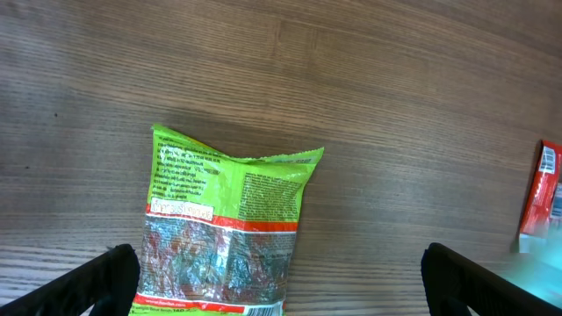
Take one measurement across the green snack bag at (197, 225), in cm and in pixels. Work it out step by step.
Real size ≈ 12.4 cm
Opposite edges: (146, 219), (294, 238)
Apparent size = sqrt((294 - 146)^2 + (238 - 219)^2) = 149 px
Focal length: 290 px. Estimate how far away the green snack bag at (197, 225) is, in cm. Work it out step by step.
Depth = focal length * real size / apparent size = 290 * 12.4 / 149 = 24.1 cm
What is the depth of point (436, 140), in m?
0.318
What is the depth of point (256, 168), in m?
0.236
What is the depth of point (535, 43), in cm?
35.1
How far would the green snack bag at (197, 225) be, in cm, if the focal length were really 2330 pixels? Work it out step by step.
Depth = focal length * real size / apparent size = 2330 * 12.4 / 149 = 193.9 cm
